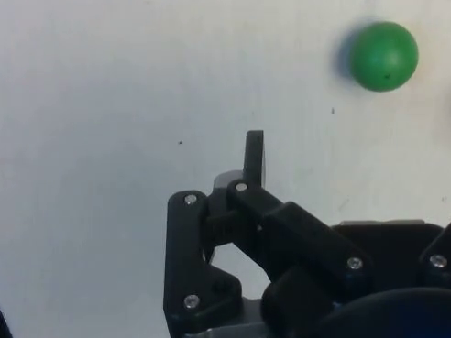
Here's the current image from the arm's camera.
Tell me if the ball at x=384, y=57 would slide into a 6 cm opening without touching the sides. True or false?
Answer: True
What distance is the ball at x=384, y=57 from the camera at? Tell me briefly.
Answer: The ball at x=384, y=57 sits 13.5 in from the camera.
